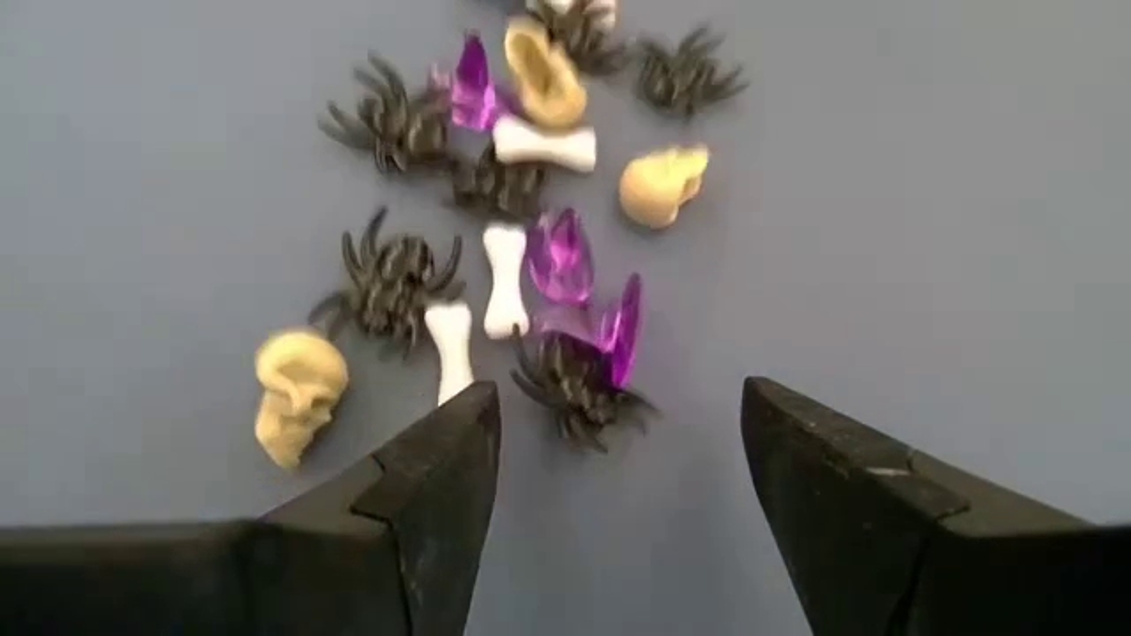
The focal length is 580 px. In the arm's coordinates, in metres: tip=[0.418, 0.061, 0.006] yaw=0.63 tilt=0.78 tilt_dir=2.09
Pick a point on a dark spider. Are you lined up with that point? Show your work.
Dark spider: pixel (575, 380)
Spot straight below the gripper: (611, 429)
Error right in the picture ≈ -0.008 m
Error up in the picture ≈ 0.009 m
Picture right, in the arm's axes = (cos(yaw), sin(yaw)) = (cos(0.63), sin(0.63)) = (0.808, 0.589)
Picture up, in the arm's axes = (-sin(yaw), cos(yaw)) = (-0.589, 0.808)
Move = error right × picture right + error up × picture up = -0.008 × (0.808, 0.589) + 0.009 × (-0.589, 0.808) = (-0.012, 0.003) m
Target = tip + move = (0.418, 0.061) + (-0.012, 0.003) = (0.406, 0.064) m
Distance to move = √((-0.012)² + 0.003²) = 0.012 m
Lined up (within 0.02 m)? 0.012 < 0.02, so yes
